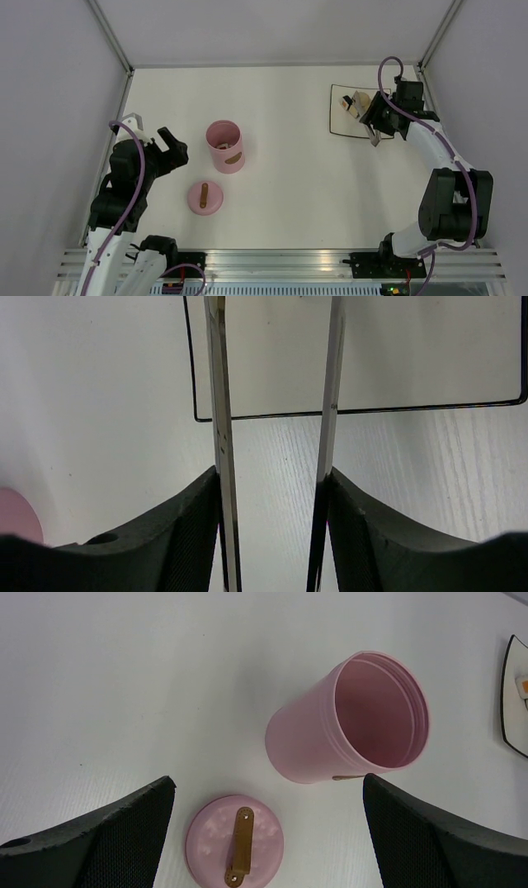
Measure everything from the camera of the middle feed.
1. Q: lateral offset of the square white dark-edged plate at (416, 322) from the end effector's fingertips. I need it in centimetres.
right by 9.0
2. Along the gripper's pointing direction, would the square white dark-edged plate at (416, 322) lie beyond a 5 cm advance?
Yep
